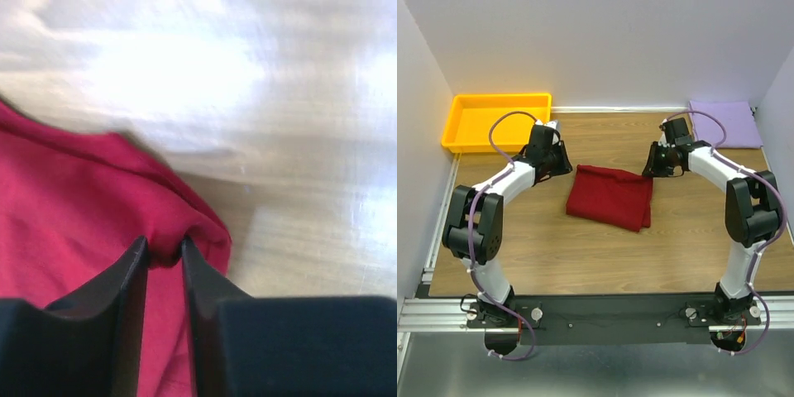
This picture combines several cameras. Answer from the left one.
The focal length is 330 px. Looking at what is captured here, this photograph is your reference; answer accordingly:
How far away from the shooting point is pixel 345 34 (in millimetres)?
138

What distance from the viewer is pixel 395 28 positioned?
0.435 feet

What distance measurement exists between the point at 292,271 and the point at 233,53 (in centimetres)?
11.8

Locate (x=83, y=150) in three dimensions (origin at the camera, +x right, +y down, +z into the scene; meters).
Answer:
(-0.071, -0.029, 0.196)

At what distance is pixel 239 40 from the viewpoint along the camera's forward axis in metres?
0.15

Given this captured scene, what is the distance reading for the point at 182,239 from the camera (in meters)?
0.15

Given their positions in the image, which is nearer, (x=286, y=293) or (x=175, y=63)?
(x=175, y=63)

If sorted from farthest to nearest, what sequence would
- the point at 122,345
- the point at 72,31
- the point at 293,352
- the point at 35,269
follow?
the point at 35,269
the point at 72,31
the point at 122,345
the point at 293,352

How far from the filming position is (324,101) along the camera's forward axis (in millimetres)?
150

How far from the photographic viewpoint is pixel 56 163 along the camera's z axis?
0.19 meters

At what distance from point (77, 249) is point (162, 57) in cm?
13.2

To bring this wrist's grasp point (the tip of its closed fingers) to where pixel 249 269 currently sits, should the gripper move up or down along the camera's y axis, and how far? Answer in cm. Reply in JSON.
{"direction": "down", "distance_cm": 2.1}

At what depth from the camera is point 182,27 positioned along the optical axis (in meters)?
0.16

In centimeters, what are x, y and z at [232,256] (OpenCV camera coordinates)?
(2.0, 3.4, 19.3)

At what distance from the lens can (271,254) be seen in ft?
0.61

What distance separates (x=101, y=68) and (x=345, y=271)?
0.17 meters

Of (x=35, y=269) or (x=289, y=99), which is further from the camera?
(x=35, y=269)

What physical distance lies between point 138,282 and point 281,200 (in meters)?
0.10

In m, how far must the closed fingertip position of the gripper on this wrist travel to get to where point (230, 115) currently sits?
0.07

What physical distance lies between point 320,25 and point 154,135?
0.10 metres

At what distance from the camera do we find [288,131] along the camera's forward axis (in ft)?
0.52

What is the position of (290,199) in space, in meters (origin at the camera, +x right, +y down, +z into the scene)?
(0.047, 0.001, 0.170)

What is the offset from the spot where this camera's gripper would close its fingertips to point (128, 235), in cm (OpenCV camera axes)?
(-2.1, -0.1, 2.1)

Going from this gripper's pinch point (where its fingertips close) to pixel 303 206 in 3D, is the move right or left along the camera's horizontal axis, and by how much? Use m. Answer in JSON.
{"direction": "right", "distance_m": 0.070}

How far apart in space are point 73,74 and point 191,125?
7.9 cm

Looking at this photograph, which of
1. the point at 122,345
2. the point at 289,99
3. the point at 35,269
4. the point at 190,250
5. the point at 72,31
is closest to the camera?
the point at 122,345
